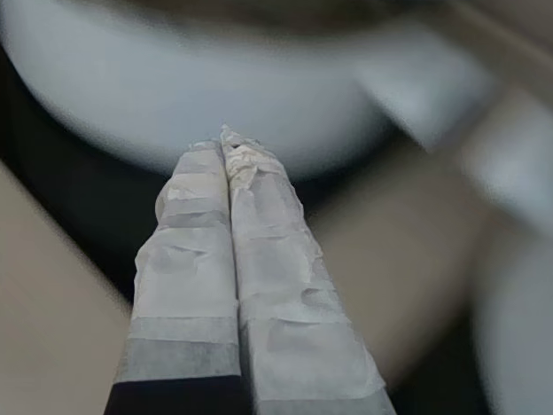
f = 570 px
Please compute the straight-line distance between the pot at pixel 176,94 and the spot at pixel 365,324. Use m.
0.165
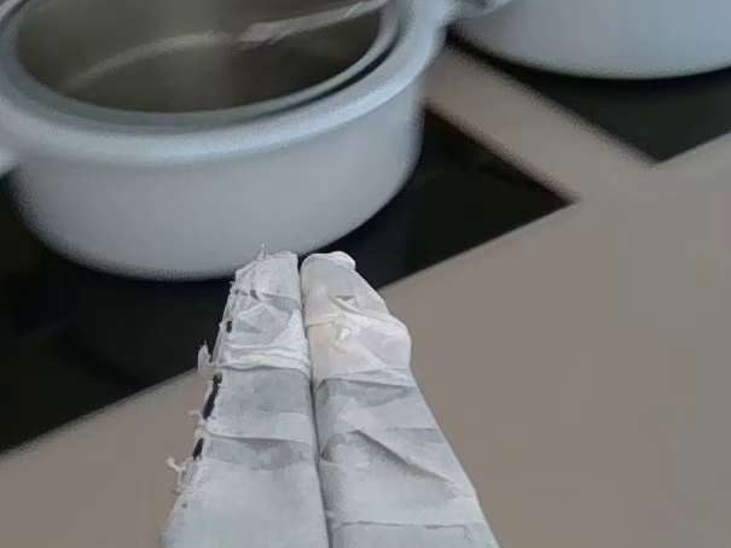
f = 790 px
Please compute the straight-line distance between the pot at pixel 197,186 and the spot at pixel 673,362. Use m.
0.305
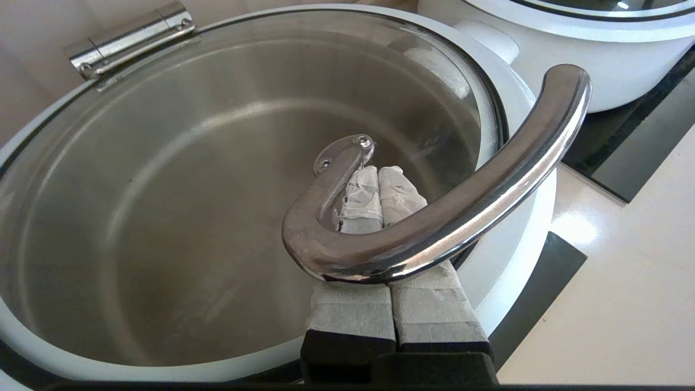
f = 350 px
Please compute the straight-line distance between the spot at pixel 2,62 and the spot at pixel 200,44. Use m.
0.153
